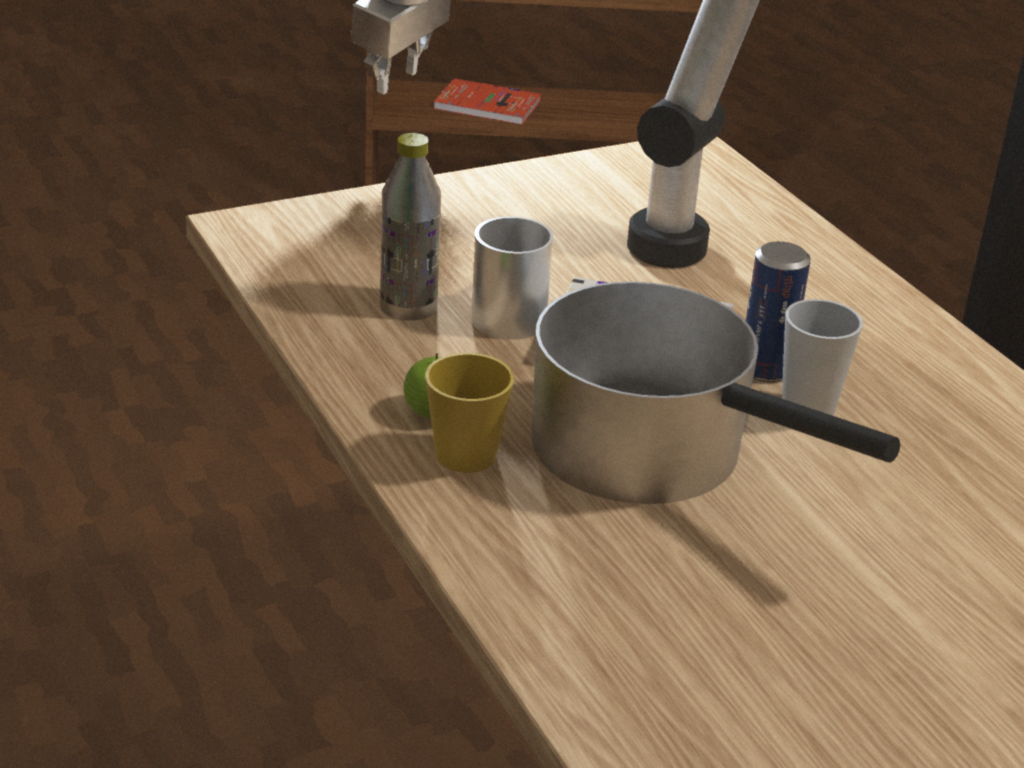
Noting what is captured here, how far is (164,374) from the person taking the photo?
3.162 meters

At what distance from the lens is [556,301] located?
5.241 ft

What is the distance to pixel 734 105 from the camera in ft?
14.219

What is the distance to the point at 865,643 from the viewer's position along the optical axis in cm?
139.3

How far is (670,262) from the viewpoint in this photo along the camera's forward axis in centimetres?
189.4

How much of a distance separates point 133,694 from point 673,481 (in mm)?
1211

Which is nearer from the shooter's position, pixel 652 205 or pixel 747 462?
pixel 747 462

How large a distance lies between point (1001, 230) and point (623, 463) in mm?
1492

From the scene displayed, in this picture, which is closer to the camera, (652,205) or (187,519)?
(652,205)

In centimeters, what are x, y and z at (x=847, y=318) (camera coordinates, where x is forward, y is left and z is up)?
(164.0, -31.8, 6.2)

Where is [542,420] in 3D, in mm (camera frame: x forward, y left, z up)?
(1556, -27, -33)

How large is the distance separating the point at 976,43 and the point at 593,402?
3.640 metres

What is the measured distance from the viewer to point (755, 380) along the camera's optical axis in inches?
67.61

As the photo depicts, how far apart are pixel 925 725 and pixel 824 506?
0.907 feet

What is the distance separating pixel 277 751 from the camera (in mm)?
2383

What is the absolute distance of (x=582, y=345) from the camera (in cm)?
165.3

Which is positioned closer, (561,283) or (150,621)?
(561,283)
